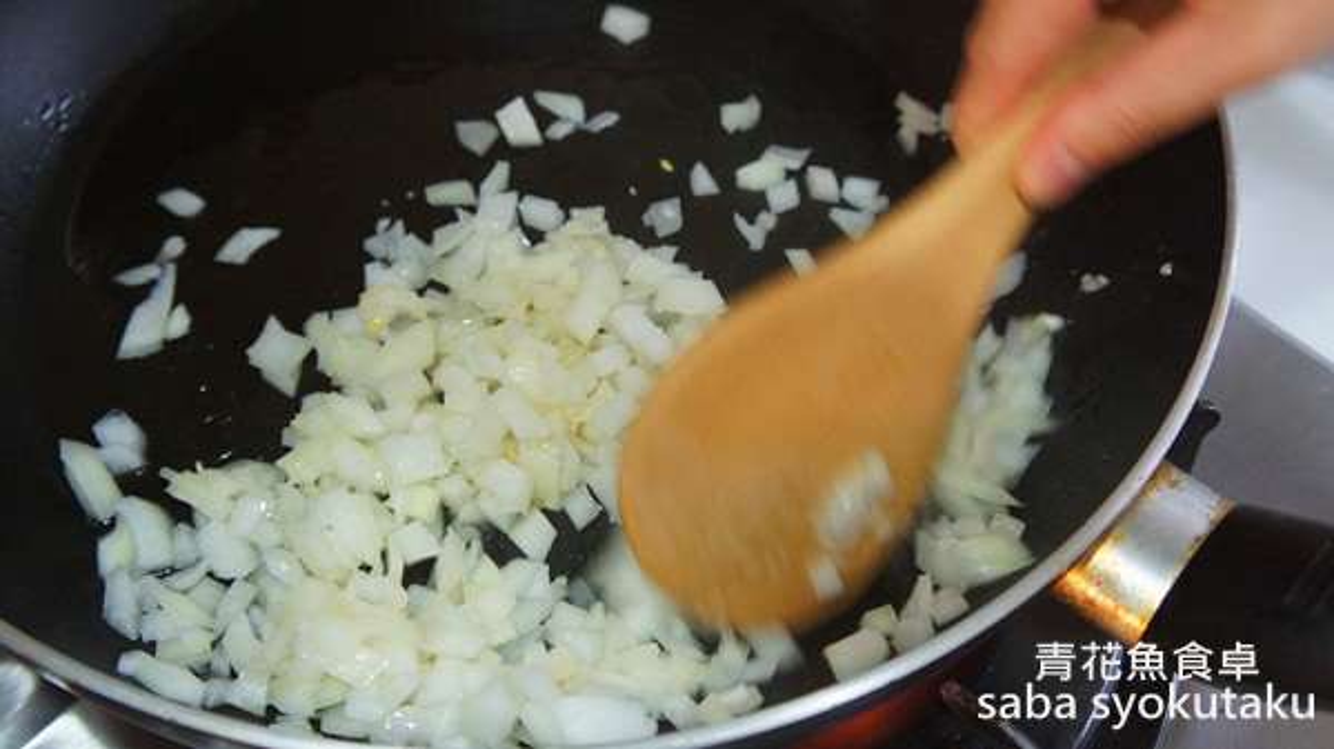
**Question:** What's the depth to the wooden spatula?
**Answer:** It's about 43.9 cm away.

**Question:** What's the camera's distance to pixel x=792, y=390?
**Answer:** I'd say 44.0 cm.

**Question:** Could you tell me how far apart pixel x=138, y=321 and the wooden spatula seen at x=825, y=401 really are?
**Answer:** My estimate is 18.7 cm.

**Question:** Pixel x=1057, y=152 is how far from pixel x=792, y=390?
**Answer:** Roughly 7.9 cm in a straight line.

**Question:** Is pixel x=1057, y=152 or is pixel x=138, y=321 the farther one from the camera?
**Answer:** That would be pixel x=138, y=321.

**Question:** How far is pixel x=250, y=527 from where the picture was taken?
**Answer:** I'd say 47.4 cm.

